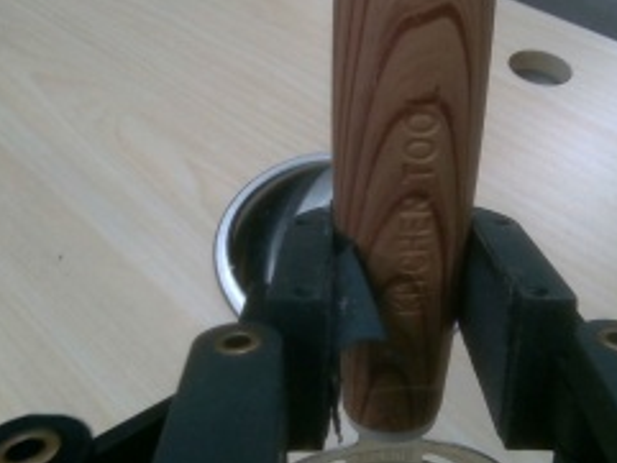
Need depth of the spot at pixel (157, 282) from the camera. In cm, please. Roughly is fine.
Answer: 30 cm
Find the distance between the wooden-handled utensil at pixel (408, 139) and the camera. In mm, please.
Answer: 83 mm
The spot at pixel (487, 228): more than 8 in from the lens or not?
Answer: no
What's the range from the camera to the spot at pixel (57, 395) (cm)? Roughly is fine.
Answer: 26 cm
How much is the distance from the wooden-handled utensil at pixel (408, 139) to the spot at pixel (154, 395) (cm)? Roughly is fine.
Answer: 21 cm
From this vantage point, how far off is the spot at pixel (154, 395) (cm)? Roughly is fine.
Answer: 26 cm
